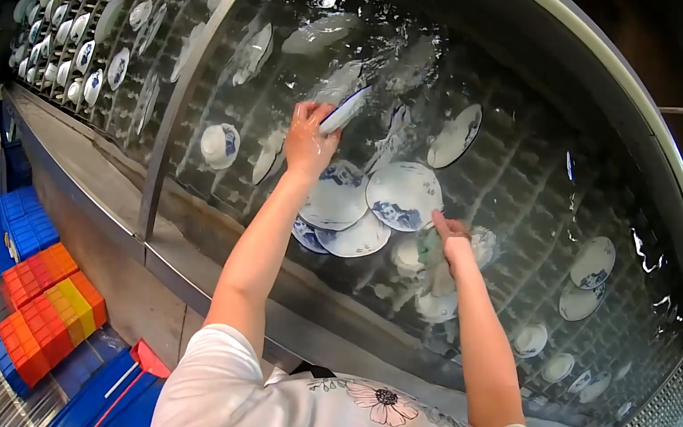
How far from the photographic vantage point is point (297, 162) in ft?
1.299

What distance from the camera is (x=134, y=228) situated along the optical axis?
422 millimetres

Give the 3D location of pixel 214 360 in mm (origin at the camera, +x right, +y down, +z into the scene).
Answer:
(-119, 133, 207)

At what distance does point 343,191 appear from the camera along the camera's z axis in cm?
52.0

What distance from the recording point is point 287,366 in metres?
0.425

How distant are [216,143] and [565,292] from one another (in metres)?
0.892

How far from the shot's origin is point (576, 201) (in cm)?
41.3

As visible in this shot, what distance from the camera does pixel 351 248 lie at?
51.2cm

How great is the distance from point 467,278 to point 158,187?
533mm

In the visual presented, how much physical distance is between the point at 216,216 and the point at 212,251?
79 mm

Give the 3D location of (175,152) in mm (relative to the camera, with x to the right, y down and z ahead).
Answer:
(-375, -141, 530)

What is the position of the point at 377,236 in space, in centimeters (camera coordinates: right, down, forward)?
(6.8, 4.4, 51.6)

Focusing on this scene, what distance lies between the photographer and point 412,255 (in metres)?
0.513

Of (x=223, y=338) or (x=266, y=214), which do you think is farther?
(x=266, y=214)

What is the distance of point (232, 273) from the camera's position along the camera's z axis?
1.109 ft

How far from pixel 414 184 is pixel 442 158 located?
77 millimetres

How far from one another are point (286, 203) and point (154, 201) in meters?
0.250

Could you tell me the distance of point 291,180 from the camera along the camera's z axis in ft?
1.294

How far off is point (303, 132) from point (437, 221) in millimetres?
263
